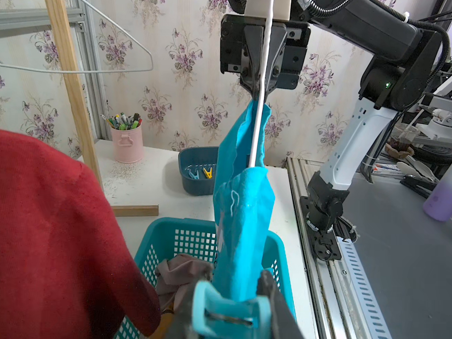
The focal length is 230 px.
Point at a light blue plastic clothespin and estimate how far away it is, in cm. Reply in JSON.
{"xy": [227, 319], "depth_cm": 7.2}
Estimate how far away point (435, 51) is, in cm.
37.2
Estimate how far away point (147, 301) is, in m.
0.210
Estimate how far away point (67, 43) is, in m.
0.395
